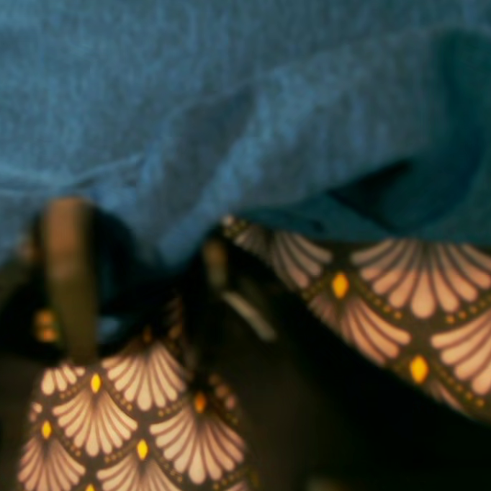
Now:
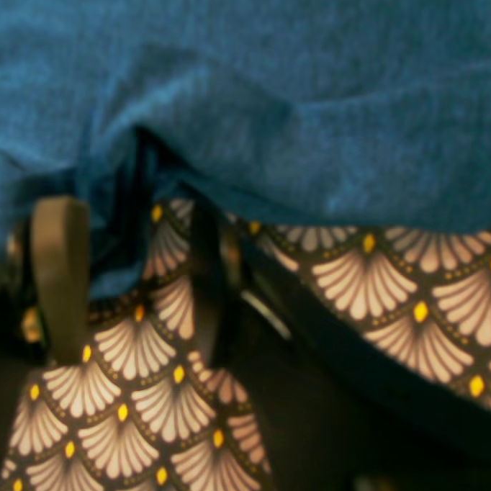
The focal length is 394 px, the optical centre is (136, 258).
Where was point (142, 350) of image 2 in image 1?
[155, 376]
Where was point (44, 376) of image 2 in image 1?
[54, 410]
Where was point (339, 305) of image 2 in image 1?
[393, 303]
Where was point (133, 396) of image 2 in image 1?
[152, 429]
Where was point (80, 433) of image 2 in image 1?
[99, 475]
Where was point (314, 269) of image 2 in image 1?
[355, 260]
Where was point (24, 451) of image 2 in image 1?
out of view
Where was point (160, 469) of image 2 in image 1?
out of view
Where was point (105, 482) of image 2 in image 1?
out of view
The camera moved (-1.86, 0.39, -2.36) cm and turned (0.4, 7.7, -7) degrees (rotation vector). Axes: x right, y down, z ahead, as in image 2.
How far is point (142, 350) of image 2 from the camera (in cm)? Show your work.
In image 1: (155, 376)
Lens distortion: small
With the camera's turn undone = (155, 376) rotated by (-0.4, -7.7, 7) degrees = (87, 378)
Parallax in x = 87 − 142 = -55 px
Pixels from centre = 87 − 136 = -49 px
Depth = (focal length × move right − pixels from centre × move ahead) / parallax = (394 × (-1.86) − (-49) × (-2.36)) / (-55) = (-732.84 − 115.64) / (-55) = -848.48 / (-55) = 15.4 cm
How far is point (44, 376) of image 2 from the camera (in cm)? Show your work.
In image 1: (54, 410)
Lens distortion: small
With the camera's turn undone = (54, 410) rotated by (-0.4, -7.7, 7) degrees = (-23, 405)
Parallax in x = -23 − 44 = -67 px
Pixels from centre = -23 − 136 = -159 px
Depth = (focal length × move right − pixels from centre × move ahead) / parallax = (394 × (-1.86) − (-159) × (-2.36)) / (-67) = (-732.84 − 375.24) / (-67) = -1108.08 / (-67) = 16.5 cm
